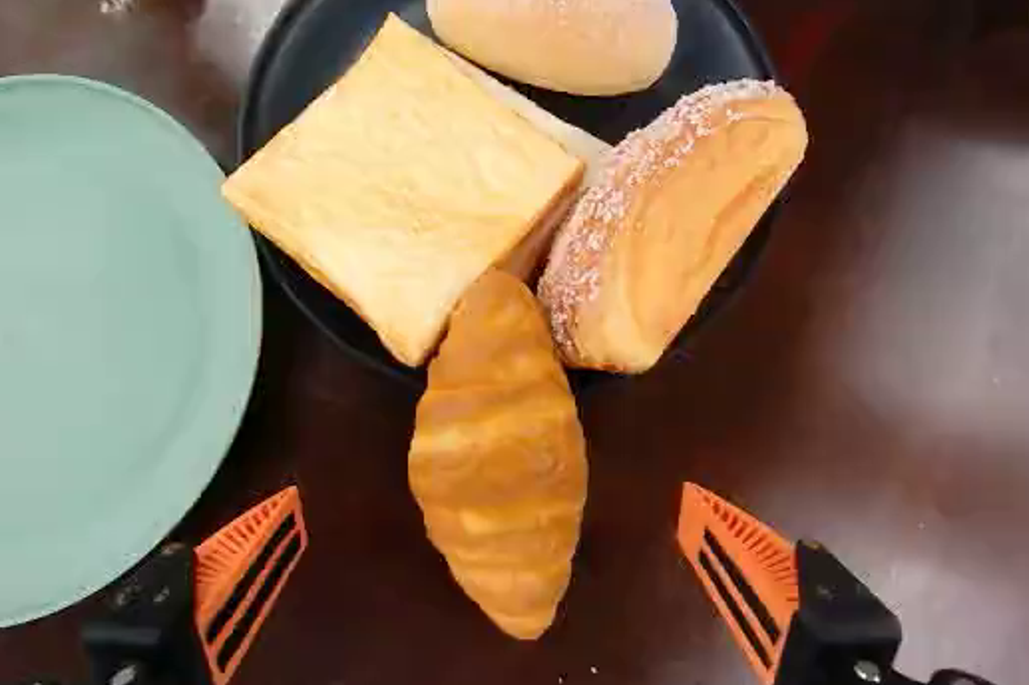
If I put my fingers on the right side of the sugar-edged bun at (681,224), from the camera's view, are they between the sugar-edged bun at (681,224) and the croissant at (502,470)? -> no
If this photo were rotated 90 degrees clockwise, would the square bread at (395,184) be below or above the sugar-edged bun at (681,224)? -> above
